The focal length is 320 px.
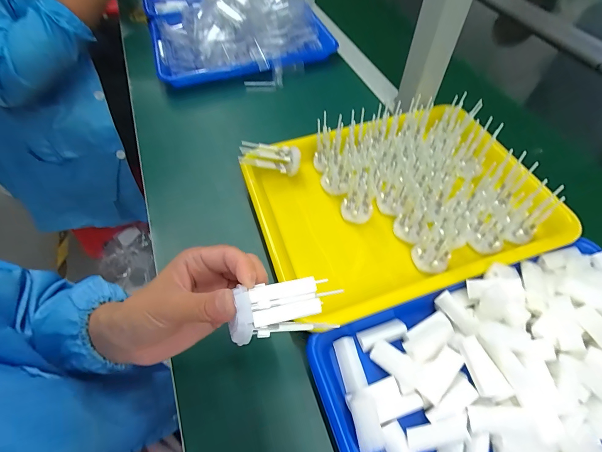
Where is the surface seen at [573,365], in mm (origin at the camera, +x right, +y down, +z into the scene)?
(235, 121, 277)

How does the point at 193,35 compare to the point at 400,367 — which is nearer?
the point at 400,367

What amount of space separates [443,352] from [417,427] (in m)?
0.065

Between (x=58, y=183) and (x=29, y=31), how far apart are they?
376mm

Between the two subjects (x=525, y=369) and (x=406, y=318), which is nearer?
(x=525, y=369)

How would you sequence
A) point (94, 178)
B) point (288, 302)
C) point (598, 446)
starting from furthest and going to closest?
point (94, 178) > point (598, 446) > point (288, 302)

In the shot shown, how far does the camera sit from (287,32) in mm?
577

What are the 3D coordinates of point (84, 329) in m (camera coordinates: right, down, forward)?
(-0.176, 0.084, 0.261)

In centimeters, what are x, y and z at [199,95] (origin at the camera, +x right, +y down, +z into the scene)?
(-18.8, -24.1, 59.5)

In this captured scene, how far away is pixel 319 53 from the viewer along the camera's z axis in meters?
0.606

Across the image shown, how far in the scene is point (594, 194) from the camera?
166.4cm

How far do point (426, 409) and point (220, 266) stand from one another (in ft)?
0.696

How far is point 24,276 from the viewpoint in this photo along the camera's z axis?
309mm

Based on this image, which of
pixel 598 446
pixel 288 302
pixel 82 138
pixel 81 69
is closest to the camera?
pixel 288 302

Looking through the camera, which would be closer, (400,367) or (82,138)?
(400,367)

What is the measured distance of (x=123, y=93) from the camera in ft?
3.524

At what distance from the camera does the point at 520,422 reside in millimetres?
250

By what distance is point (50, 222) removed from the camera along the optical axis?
99.0 centimetres

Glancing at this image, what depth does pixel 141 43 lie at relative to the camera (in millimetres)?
707

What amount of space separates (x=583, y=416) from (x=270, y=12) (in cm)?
70.4

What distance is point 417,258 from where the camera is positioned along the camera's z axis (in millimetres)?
347

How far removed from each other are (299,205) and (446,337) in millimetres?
225

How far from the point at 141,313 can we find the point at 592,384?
14.56 inches
